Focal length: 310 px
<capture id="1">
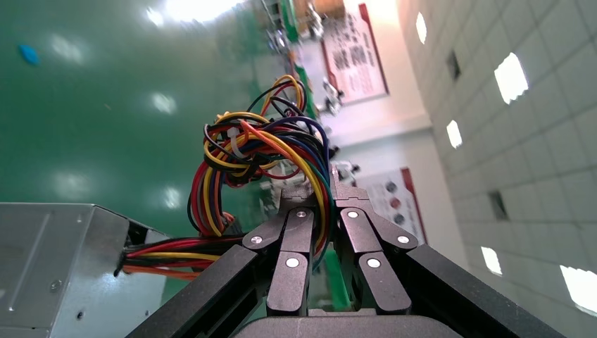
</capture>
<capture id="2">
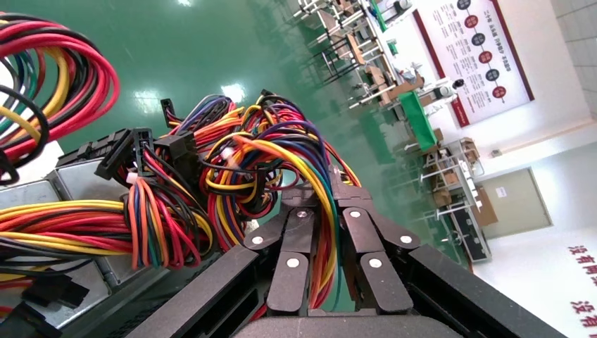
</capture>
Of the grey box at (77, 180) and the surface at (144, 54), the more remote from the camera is the surface at (144, 54).
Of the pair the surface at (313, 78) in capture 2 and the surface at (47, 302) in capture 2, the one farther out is the surface at (313, 78) in capture 2.
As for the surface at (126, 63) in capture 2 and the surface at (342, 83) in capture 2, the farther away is the surface at (342, 83) in capture 2.
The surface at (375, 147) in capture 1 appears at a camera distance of 7.41 m.
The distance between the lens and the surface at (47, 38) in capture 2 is 0.09 m.
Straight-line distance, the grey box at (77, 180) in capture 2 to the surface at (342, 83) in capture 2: 4.38 m.
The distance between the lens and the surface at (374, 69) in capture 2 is 4.75 m.
